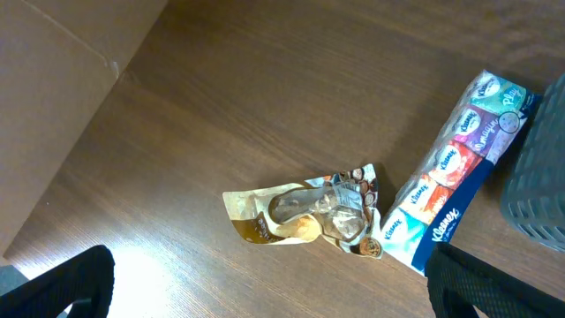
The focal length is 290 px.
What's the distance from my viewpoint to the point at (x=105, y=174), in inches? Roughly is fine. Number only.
20
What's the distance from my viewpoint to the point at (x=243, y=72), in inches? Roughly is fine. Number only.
20
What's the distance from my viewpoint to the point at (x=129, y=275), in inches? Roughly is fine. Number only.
18
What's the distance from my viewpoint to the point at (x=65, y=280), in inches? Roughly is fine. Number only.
3
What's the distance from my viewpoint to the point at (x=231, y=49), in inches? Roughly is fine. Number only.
21
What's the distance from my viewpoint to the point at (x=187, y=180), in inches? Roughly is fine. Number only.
19
